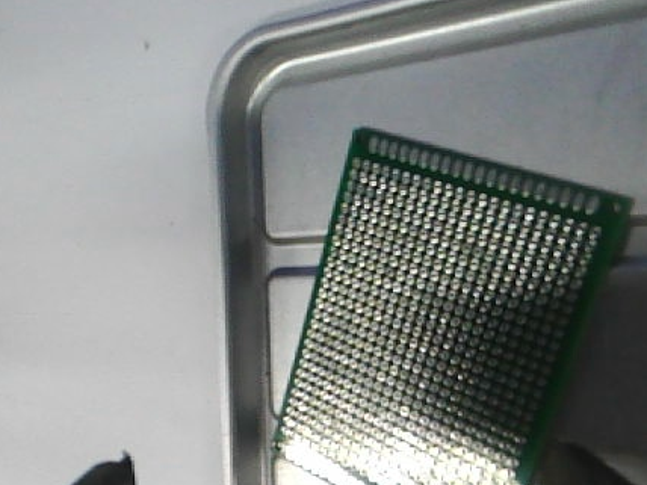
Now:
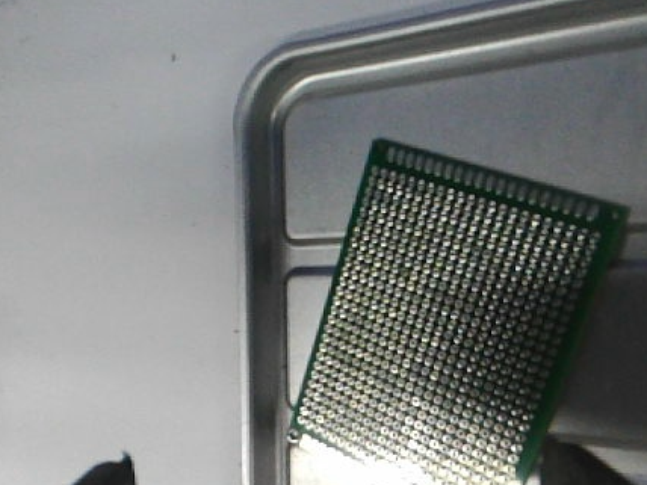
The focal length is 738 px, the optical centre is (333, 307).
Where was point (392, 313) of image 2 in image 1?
[377, 317]
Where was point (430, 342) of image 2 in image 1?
[418, 347]
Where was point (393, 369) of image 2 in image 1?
[380, 376]
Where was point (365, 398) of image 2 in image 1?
[351, 407]
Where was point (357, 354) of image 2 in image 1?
[342, 360]
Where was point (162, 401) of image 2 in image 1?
[144, 409]
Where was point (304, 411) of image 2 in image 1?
[288, 421]
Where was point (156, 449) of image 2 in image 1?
[139, 460]
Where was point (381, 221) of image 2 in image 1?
[364, 217]
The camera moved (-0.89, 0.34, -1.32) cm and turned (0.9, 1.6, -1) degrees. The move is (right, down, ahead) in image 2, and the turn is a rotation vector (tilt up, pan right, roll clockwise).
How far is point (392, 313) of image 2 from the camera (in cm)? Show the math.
In image 1: (377, 317)
Lens distortion: small
Without the rotation = (377, 317) rotated by (-0.9, -1.6, 1) degrees = (356, 329)
Disparity in x = 356 - 392 = -36 px
Pixels from centre = 356 - 333 = 23 px
Depth = (focal length × move right - pixels from centre × move ahead) / disparity = (738 × (-0.89) - 23 × (-1.32)) / (-36) = (-656.82 - (-30.36)) / (-36) = -626.46 / (-36) = 17.4 cm
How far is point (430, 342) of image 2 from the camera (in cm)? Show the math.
In image 1: (418, 347)
Lens distortion: small
Without the rotation = (418, 347) rotated by (-0.9, -1.6, 1) degrees = (396, 360)
Disparity in x = 396 - 430 = -34 px
Pixels from centre = 396 - 333 = 63 px
Depth = (focal length × move right - pixels from centre × move ahead) / disparity = (738 × (-0.89) - 63 × (-1.32)) / (-34) = (-656.82 - (-83.16)) / (-34) = -573.66 / (-34) = 16.9 cm
